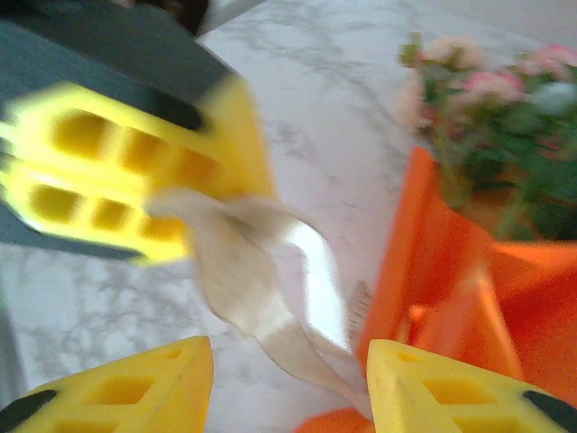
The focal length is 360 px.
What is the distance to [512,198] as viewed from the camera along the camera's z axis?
0.32 m

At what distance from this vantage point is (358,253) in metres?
0.34

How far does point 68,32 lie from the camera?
0.195 ft

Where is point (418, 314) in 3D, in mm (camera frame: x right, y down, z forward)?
(79, 57, 213)

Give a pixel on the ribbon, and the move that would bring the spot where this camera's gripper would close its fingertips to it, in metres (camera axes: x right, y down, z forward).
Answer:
[261, 289], offset (-0.008, -0.016, 0.007)

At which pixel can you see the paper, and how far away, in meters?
(240, 281), 0.097 meters

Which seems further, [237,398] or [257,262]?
[237,398]

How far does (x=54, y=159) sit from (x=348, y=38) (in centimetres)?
55.9

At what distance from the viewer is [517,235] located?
0.29 m

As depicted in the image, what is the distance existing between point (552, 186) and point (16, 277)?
54.0 cm

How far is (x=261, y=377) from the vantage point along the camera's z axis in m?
0.29

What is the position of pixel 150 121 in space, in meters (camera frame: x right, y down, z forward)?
(-0.026, -0.019, 0.067)

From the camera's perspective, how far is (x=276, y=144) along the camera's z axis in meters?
0.44

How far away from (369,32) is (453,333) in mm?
514

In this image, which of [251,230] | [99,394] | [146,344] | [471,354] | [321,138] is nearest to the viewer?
[99,394]

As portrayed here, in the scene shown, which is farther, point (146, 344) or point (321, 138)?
point (321, 138)

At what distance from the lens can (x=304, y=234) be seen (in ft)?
0.31

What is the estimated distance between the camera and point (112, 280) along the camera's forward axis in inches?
14.50

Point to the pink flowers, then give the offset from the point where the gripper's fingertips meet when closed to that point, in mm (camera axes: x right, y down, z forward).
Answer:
(492, 87), offset (203, -167, 257)

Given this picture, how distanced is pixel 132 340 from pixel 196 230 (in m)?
0.29
